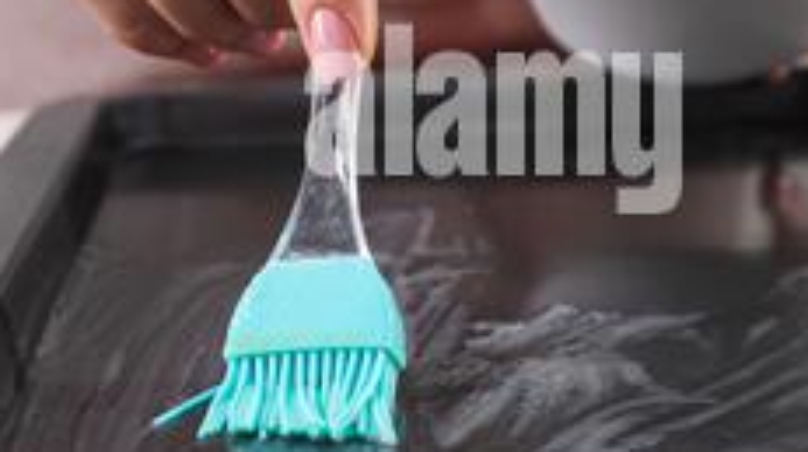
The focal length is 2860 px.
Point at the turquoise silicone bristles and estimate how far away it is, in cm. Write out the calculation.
Location: (309, 355)
Edges: (201, 436), (393, 296)
Size in pixels = sqrt((393 - 201)^2 + (436 - 296)^2) = 238 px
Actual size: about 5.0 cm
Distance = focal length * actual size / size in pixels = 2860 * 5.0 / 238 = 60.1 cm
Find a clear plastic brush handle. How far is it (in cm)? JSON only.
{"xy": [344, 92], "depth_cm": 64.4}
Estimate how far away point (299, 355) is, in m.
0.60
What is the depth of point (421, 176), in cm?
79.3
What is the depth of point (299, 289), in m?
0.63
